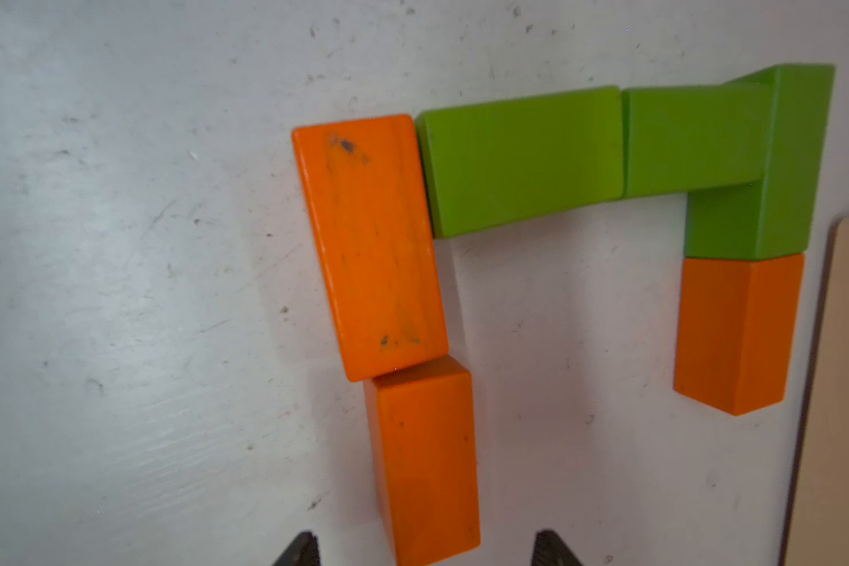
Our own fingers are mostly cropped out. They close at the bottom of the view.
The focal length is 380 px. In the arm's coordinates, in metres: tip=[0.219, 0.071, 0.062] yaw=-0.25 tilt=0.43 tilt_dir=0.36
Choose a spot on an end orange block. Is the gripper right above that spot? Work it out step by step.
End orange block: pixel (424, 461)
Going straight down, the gripper lands at: (406, 494)
Error right in the image: about 0.006 m
Error up in the image: about 0.009 m
Image right, in the arm's axes = (cos(yaw), sin(yaw)) = (cos(-0.25), sin(-0.25)) = (0.969, -0.247)
Image up, in the arm's axes = (-sin(yaw), cos(yaw)) = (0.247, 0.969)
Move = error right * image right + error up * image up = 0.006 * (0.969, -0.247) + 0.009 * (0.247, 0.969) = (0.008, 0.007) m
Target = tip + move = (0.219, 0.071) + (0.008, 0.007) = (0.227, 0.078) m
Distance to move = sqrt(0.008^2 + 0.007^2) = 0.011 m
Lined up (within 0.02 m)? 0.011 < 0.02, so yes
